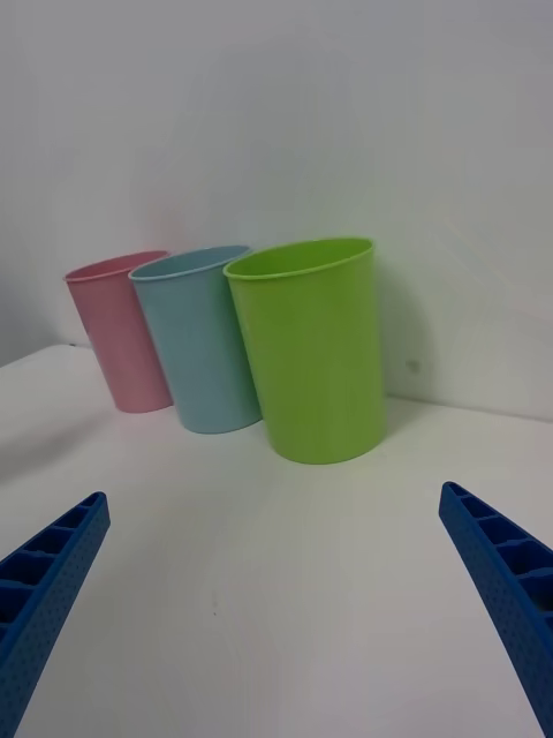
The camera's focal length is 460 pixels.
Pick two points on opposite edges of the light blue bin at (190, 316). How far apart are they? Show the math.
Real size ≈ 25.9 cm
Edges: (188, 253), (200, 432)
Size in pixels = √((200 - 188)² + (432 - 253)²) = 179 px
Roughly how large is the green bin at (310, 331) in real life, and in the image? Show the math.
Real size ≈ 26.7 cm
Edges: (294, 243), (348, 458)
Size in pixels = √((348 - 294)² + (458 - 243)²) = 222 px
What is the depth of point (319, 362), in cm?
45.9
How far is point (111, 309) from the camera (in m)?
0.65
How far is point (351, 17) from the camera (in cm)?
44.6
